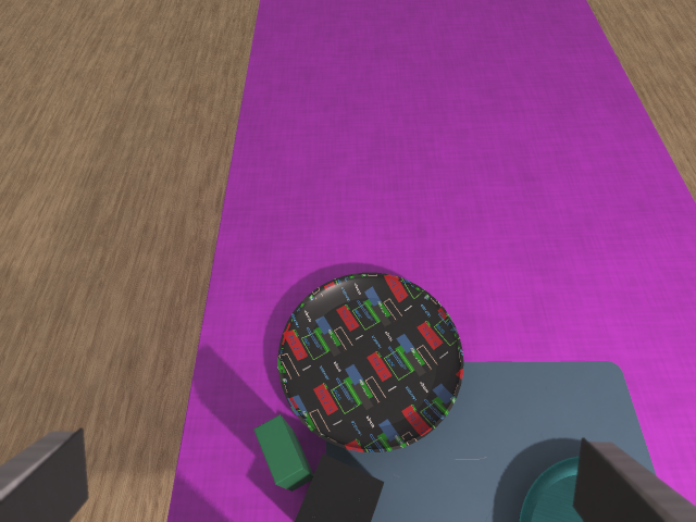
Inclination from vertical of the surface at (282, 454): 90°
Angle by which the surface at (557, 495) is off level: 0°
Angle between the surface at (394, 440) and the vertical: 51°
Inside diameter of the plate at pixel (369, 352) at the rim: 20.7 centimeters
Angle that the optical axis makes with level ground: 59°
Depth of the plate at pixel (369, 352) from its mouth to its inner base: 1.8 centimeters
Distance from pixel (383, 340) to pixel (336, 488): 17.7 centimeters
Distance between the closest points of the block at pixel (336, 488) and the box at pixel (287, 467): 0.5 centimeters
